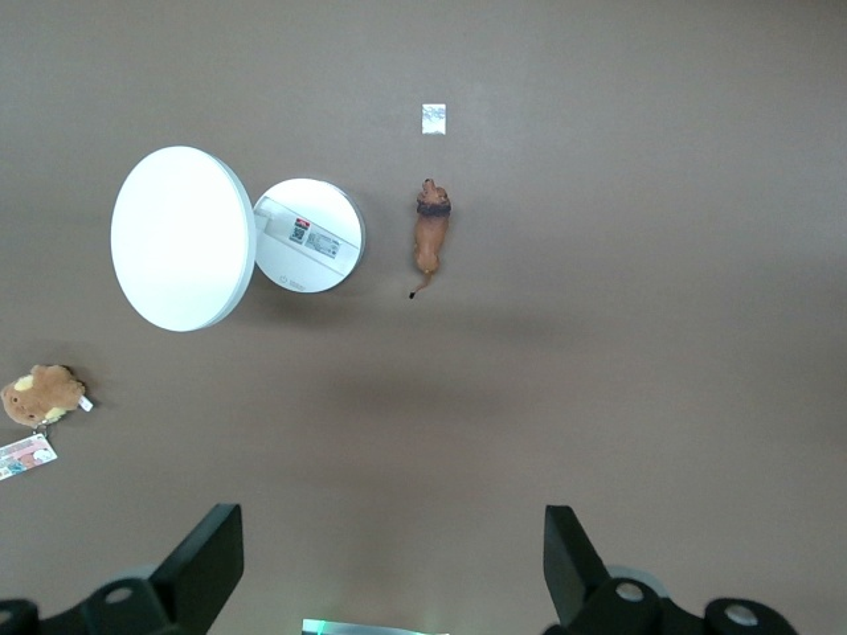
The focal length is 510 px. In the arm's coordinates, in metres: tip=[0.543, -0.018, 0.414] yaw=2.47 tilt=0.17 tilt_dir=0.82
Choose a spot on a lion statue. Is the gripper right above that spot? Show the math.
Lion statue: pixel (430, 238)
Going straight down, the gripper lands at: (422, 283)
Error right in the image ~ 0.010 m
Error up in the image ~ 0.054 m
Image right, in the arm's axes = (cos(yaw), sin(yaw)) = (cos(2.47), sin(2.47)) = (-0.783, 0.622)
Image up, in the arm's axes = (-sin(yaw), cos(yaw)) = (-0.622, -0.783)
Move = error right * image right + error up * image up = 0.010 * (-0.783, 0.622) + 0.054 * (-0.622, -0.783) = (-0.041, -0.036) m
Target = tip + move = (0.543, -0.018) + (-0.041, -0.036) = (0.502, -0.054) m
Distance to move = sqrt((-0.041)**2 + (-0.036)**2) = 0.055 m
Lined up (within 0.02 m)? 0.055 >= 0.02, so no
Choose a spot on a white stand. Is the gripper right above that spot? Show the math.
White stand: pixel (309, 236)
Going straight down, the gripper lands at: (422, 283)
Error right in the image ~ -0.117 m
Error up in the image ~ 0.056 m
Image right, in the arm's axes = (cos(yaw), sin(yaw)) = (cos(2.47), sin(2.47)) = (-0.783, 0.622)
Image up, in the arm's axes = (-sin(yaw), cos(yaw)) = (-0.622, -0.783)
Move = error right * image right + error up * image up = -0.117 * (-0.783, 0.622) + 0.056 * (-0.622, -0.783) = (0.057, -0.117) m
Target = tip + move = (0.543, -0.018) + (0.057, -0.117) = (0.600, -0.135) m
Distance to move = sqrt(0.057**2 + (-0.117)**2) = 0.130 m
Lined up (within 0.02 m)? 0.130 >= 0.02, so no
